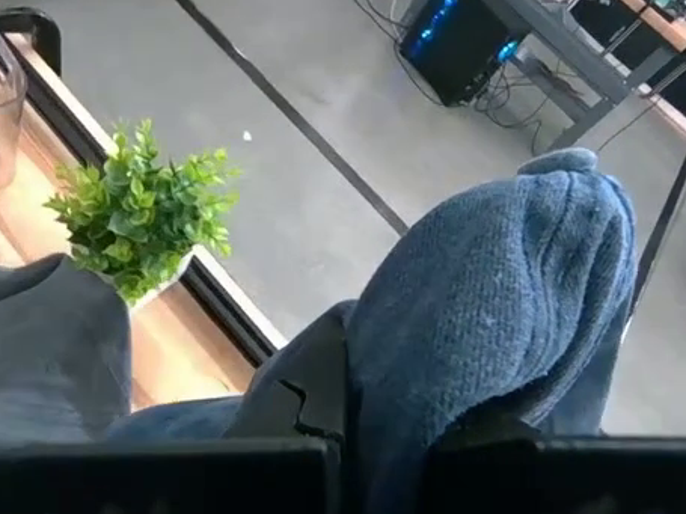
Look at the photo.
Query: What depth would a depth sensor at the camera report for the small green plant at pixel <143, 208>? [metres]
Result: around 0.29 meters
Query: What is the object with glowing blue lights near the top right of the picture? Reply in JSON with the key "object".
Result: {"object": "black computer case"}
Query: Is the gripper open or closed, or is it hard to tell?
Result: Hard to tell
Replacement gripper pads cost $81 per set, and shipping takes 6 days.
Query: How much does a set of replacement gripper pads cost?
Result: $81
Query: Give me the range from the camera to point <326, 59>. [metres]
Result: around 2.40 meters
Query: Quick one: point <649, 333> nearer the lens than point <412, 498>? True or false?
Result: false
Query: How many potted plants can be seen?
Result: One
